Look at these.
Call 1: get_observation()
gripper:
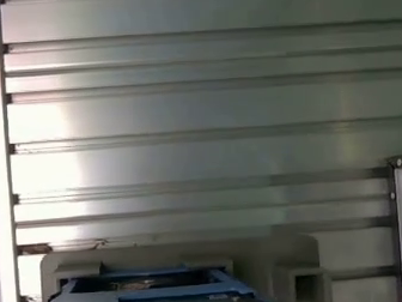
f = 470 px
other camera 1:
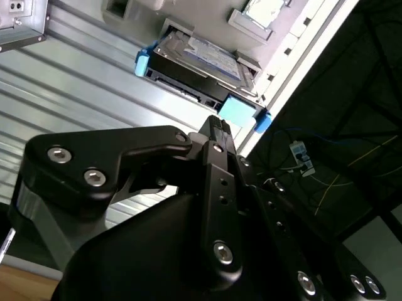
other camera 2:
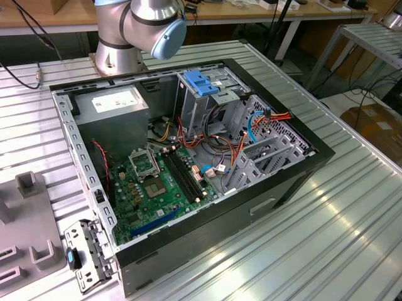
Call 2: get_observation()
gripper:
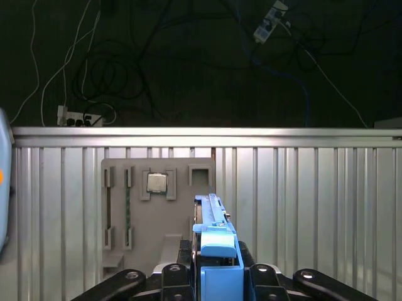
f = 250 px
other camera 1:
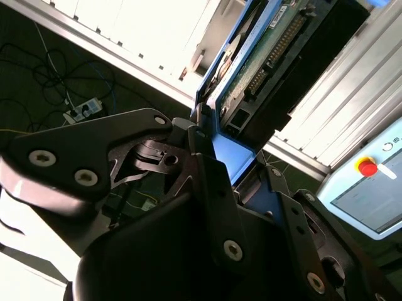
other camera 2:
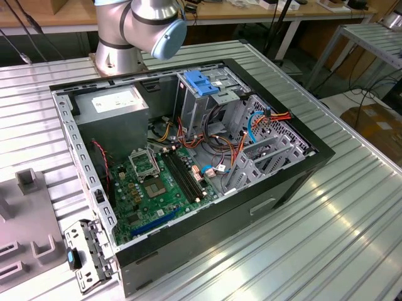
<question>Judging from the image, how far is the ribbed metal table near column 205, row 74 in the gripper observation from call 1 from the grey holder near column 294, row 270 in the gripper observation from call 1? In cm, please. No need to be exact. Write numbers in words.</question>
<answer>sixteen centimetres</answer>
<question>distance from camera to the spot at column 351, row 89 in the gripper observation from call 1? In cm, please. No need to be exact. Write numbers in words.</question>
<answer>forty centimetres</answer>
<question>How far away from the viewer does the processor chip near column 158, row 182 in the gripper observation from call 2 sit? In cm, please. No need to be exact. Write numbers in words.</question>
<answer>forty-four centimetres</answer>
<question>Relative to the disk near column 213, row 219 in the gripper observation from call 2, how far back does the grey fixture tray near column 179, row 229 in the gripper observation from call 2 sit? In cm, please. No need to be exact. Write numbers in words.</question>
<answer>twenty-nine centimetres</answer>
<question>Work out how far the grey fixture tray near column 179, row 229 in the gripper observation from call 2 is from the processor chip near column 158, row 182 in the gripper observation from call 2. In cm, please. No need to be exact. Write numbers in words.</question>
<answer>ten centimetres</answer>
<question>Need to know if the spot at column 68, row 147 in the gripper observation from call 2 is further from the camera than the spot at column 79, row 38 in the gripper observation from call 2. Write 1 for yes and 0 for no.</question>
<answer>0</answer>
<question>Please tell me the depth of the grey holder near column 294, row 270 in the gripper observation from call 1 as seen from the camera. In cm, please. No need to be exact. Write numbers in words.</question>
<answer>thirty-four centimetres</answer>
